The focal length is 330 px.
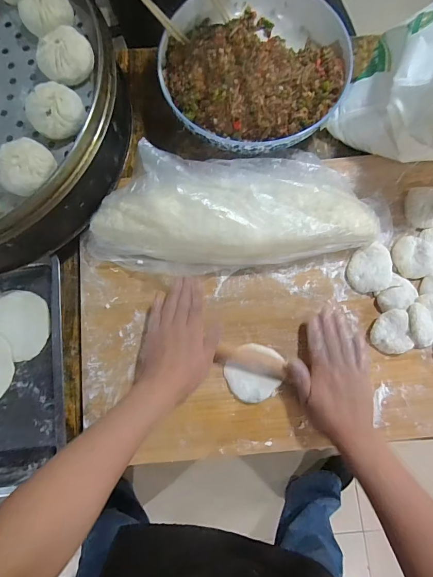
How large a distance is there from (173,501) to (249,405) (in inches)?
32.97

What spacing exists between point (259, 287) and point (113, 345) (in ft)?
0.78

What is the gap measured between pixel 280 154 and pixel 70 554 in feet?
1.86

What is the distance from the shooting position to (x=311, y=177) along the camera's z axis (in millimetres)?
474

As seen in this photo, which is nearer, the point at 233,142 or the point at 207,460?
the point at 233,142

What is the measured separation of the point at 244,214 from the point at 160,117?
27.4 cm

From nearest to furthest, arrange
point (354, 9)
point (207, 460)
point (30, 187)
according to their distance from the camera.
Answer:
1. point (30, 187)
2. point (207, 460)
3. point (354, 9)

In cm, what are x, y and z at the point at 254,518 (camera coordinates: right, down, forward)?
(12.8, 77.0, 111.1)

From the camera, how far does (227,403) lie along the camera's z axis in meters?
0.48

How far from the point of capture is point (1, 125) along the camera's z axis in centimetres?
43.6

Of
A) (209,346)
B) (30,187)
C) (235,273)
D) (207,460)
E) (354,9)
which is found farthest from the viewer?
(354,9)

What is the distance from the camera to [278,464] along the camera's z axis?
115.0 centimetres

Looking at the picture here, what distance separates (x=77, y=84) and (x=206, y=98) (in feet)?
0.58

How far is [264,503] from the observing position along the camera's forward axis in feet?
3.70

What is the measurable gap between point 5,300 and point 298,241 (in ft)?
1.50

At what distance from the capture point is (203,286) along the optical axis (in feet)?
1.62

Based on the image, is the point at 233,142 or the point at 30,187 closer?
the point at 30,187

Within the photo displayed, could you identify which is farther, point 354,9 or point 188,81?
point 354,9

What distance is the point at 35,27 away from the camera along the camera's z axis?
424 mm

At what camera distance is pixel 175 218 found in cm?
45.1

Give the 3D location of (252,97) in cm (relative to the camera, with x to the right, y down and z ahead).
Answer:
(5.2, -27.4, 47.7)

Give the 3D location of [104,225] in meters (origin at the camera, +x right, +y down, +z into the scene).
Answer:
(-0.162, -0.092, 0.483)

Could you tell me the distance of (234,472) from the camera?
1165 mm
